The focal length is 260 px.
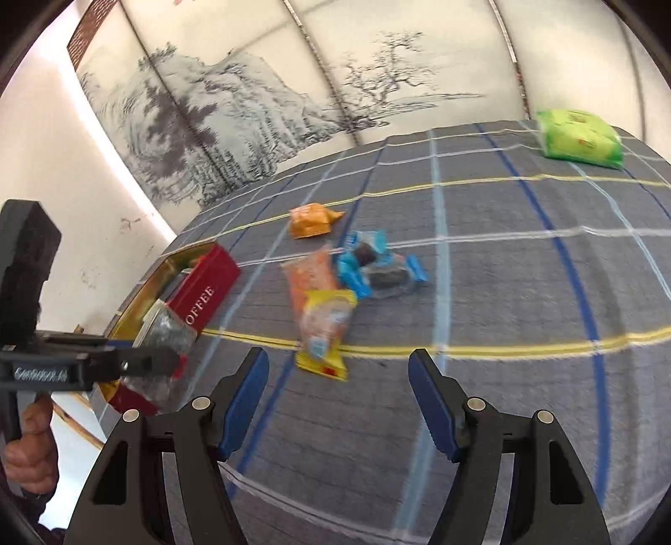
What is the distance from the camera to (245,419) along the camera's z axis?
0.246ft

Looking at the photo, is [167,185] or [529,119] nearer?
[529,119]

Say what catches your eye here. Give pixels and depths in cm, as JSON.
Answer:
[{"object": "yellow packet", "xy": [323, 331], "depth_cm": 15.2}]

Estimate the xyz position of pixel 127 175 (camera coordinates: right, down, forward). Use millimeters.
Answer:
(-1011, -522, 853)

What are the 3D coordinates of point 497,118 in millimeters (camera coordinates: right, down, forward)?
(406, -419, 459)

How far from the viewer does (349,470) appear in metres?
0.110

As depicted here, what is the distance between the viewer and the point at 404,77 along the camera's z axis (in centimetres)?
47.6

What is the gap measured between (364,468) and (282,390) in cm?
8.0

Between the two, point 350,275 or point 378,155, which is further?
point 378,155

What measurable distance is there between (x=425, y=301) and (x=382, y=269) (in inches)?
1.48

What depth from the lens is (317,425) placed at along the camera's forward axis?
13.7 centimetres

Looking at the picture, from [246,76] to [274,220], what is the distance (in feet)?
1.822

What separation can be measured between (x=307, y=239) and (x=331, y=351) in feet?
0.580

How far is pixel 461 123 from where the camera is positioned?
0.509 metres

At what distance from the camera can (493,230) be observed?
7.44 inches

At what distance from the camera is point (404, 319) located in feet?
0.551

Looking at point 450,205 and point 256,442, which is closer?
point 256,442

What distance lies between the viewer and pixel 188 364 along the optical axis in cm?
22.5
